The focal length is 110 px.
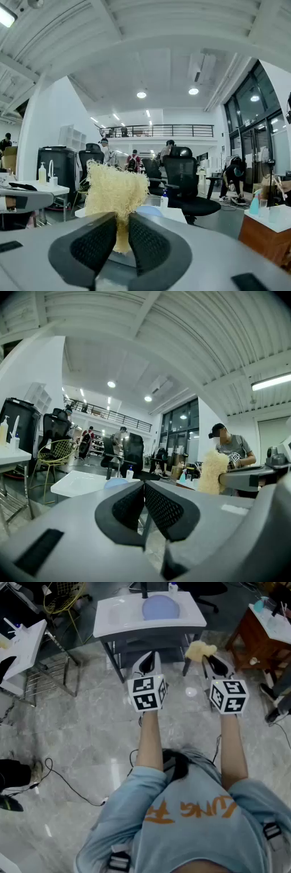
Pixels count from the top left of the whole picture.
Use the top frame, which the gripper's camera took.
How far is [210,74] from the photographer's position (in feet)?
13.77

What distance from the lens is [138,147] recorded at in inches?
257.63

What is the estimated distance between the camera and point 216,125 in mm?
5617

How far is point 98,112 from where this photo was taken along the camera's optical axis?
6.91 m

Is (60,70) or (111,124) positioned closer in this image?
(60,70)

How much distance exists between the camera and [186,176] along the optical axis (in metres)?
1.44

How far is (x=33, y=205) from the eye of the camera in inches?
3.77

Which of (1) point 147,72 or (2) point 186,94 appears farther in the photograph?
(2) point 186,94

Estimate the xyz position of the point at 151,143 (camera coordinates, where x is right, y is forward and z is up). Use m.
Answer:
(0.357, 6.366, 0.107)

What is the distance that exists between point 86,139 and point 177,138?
15.350 feet

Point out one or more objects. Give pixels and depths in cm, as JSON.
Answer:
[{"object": "yellow sponge", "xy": [114, 189], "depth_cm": 9.6}]

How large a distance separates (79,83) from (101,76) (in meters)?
1.48

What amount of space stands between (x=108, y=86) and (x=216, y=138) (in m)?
6.62

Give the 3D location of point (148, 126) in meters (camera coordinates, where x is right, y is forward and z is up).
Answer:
(0.209, 6.728, 1.170)

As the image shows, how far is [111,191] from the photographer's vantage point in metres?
0.10

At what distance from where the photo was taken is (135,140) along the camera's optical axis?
648.4cm

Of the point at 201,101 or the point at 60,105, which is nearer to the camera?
the point at 60,105

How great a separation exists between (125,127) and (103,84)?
292.3 centimetres
